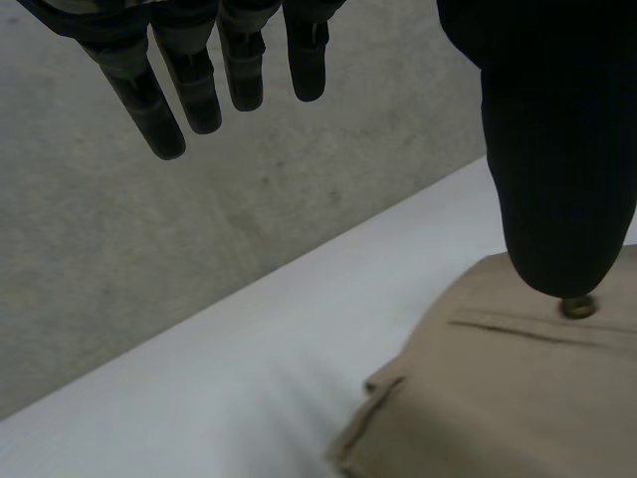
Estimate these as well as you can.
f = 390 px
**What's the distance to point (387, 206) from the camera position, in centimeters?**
That's 79.6 centimeters.

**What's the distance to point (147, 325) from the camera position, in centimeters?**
That's 63.2 centimeters.

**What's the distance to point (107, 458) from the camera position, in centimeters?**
That's 38.5 centimeters.

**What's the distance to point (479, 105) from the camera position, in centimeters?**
That's 88.1 centimeters.

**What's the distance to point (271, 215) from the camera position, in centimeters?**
That's 70.1 centimeters.

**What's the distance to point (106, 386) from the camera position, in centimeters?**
That's 53.6 centimeters.

